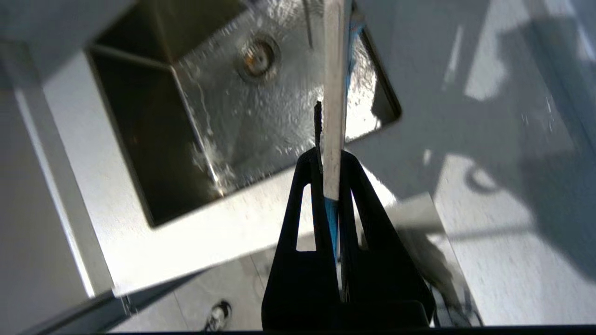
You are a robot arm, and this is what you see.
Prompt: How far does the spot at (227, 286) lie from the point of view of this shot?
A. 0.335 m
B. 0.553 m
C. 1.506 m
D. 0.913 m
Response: C. 1.506 m

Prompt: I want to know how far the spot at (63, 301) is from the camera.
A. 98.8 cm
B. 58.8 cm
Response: B. 58.8 cm

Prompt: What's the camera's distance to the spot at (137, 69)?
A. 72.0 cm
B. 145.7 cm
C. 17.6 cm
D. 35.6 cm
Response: A. 72.0 cm

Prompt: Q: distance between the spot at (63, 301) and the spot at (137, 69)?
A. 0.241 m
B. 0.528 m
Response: B. 0.528 m

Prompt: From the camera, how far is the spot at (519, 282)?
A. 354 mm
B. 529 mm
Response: A. 354 mm

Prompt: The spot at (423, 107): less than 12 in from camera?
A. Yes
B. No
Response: B. No

